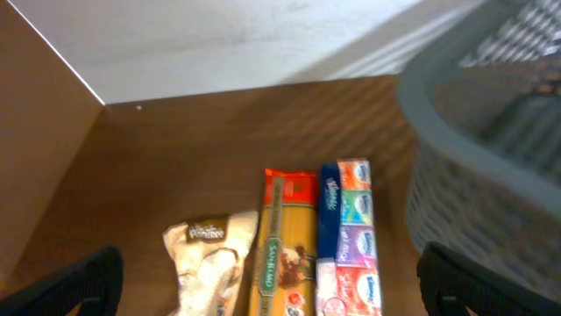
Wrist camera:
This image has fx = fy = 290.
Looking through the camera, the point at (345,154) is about 51.7 centimeters away.
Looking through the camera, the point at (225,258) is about 41.5 centimeters away.
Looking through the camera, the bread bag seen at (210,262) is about 40.8 centimeters away.
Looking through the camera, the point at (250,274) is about 42.0 centimeters away.
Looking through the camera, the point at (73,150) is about 62.6 centimeters away.
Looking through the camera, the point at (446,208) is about 25.0 centimeters away.
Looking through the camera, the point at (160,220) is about 49.9 centimeters away.
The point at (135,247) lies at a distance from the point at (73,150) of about 31.2 centimeters.
